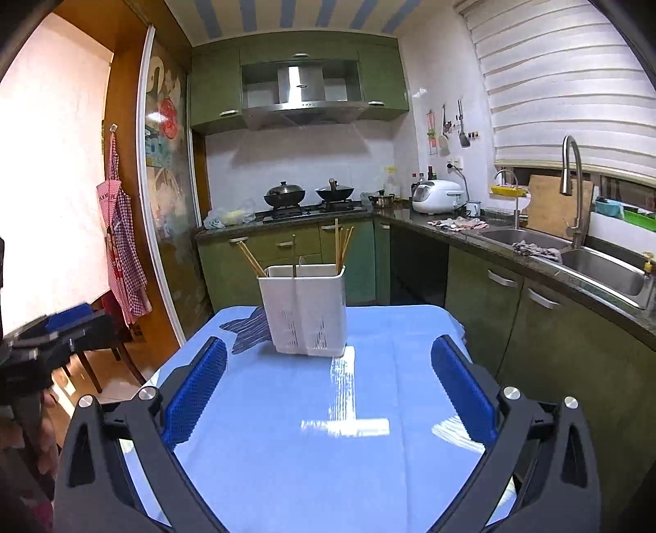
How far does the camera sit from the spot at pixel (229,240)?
5.4 ft
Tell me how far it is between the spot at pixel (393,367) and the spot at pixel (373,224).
4.9 ft
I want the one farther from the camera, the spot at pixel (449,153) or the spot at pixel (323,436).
the spot at pixel (449,153)
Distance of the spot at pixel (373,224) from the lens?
5.9 ft
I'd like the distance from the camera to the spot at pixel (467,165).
4.5 ft
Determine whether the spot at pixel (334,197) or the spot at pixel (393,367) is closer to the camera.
the spot at pixel (393,367)
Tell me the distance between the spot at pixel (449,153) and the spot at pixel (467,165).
0.7 ft
